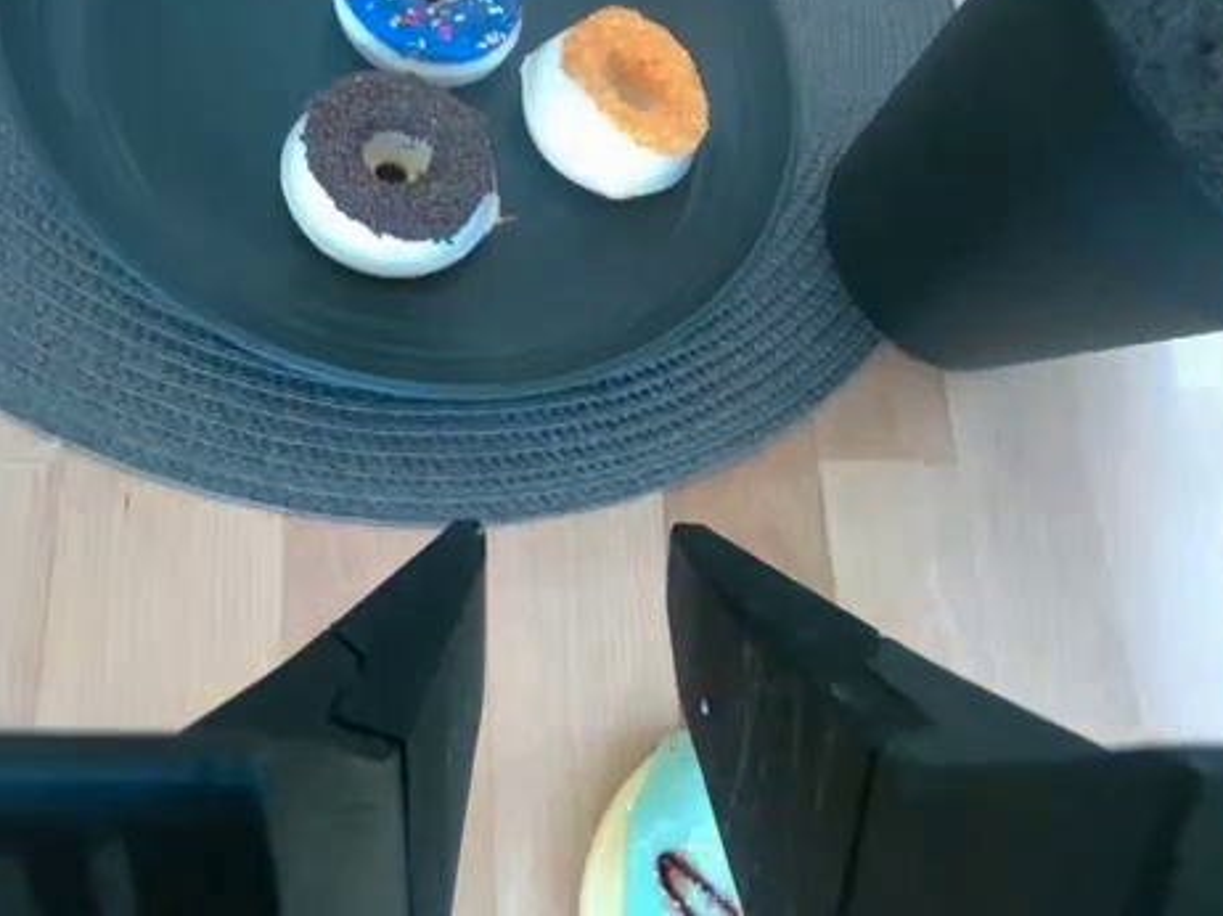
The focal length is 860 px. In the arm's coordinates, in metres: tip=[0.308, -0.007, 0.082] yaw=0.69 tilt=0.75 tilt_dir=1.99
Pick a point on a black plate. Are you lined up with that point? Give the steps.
Black plate: pixel (173, 56)
Spot straight below the gripper: (445, 661)
Gap right in the picture: about -0.074 m
Gap up in the picture: about 0.139 m
Picture right, in the arm's axes = (cos(yaw), sin(yaw)) = (cos(0.69), sin(0.69)) = (0.771, 0.637)
Picture up, in the arm's axes = (-sin(yaw), cos(yaw)) = (-0.637, 0.771)
Move = gap right * picture right + gap up * picture up = -0.074 * (0.771, 0.637) + 0.139 * (-0.637, 0.771) = (-0.146, 0.060) m
Target = tip + move = (0.308, -0.007) + (-0.146, 0.060) = (0.162, 0.053) m
Length of the move = sqrt((-0.146)^2 + 0.060^2) = 0.158 m
Lined up (within 0.02 m)? 0.158 >= 0.02, so no
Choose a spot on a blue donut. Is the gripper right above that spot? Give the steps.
Blue donut: pixel (438, 11)
Spot straight below the gripper: (445, 661)
Gap right in the picture: about -0.012 m
Gap up in the picture: about 0.157 m
Picture right, in the arm's axes = (cos(yaw), sin(yaw)) = (cos(0.69), sin(0.69)) = (0.771, 0.637)
Picture up, in the arm's axes = (-sin(yaw), cos(yaw)) = (-0.637, 0.771)
Move = gap right * picture right + gap up * picture up = -0.012 * (0.771, 0.637) + 0.157 * (-0.637, 0.771) = (-0.109, 0.113) m
Target = tip + move = (0.308, -0.007) + (-0.109, 0.113) = (0.199, 0.106) m
Length of the move = sqrt((-0.109)^2 + 0.113^2) = 0.157 m
Lined up (within 0.02 m)? 0.157 >= 0.02, so no
